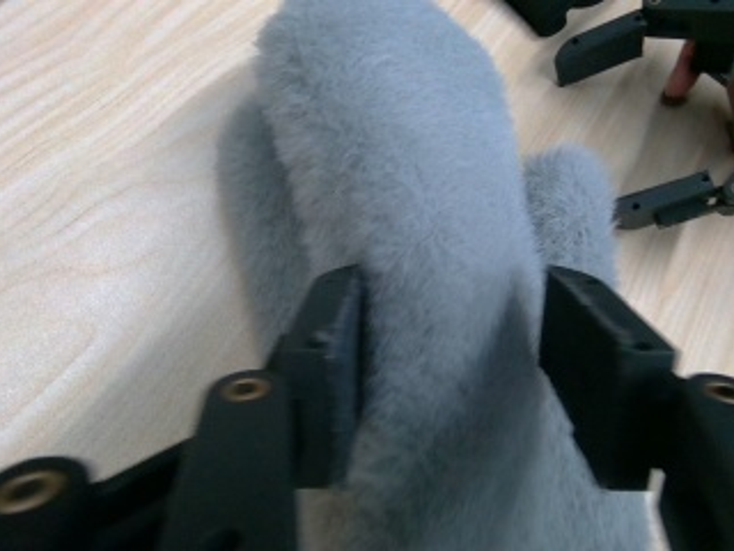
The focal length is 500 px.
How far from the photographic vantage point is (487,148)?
0.13m

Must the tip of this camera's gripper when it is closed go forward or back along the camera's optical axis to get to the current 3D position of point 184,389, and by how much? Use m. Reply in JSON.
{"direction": "forward", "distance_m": 0.042}

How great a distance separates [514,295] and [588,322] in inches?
1.29

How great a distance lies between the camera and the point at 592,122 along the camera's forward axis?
0.780 ft

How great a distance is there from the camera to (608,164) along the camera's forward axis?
23.1 cm

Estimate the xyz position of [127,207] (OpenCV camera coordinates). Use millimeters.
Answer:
(-77, -22, 169)

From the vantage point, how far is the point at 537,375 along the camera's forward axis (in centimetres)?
11.5

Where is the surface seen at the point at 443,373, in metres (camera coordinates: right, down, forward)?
(0.015, 0.019, 0.095)

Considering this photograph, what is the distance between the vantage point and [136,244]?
0.543 feet

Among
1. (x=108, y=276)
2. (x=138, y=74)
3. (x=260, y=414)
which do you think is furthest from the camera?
(x=138, y=74)

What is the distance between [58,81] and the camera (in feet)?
0.58

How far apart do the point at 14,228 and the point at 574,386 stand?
164mm

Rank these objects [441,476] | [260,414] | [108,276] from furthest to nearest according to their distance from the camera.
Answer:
[108,276] → [441,476] → [260,414]

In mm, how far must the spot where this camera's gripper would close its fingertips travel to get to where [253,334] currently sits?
77

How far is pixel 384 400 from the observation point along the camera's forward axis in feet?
0.30

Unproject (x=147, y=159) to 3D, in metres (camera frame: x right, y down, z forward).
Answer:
(-0.074, -0.040, 0.176)

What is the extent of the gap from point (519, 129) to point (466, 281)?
14.8 cm

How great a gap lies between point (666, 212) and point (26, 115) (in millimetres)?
235

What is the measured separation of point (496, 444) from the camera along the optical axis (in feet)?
0.32

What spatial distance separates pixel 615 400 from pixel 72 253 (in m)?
0.16

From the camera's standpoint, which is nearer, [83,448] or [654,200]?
[83,448]

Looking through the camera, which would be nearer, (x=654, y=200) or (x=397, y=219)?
(x=397, y=219)

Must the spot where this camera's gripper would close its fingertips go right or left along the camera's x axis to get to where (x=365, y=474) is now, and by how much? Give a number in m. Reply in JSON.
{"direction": "left", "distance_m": 0.020}

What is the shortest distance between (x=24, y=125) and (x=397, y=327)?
0.15m

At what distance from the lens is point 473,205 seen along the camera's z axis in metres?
0.12

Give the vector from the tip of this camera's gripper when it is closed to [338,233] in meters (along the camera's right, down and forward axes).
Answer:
(-0.026, -0.017, 0.001)
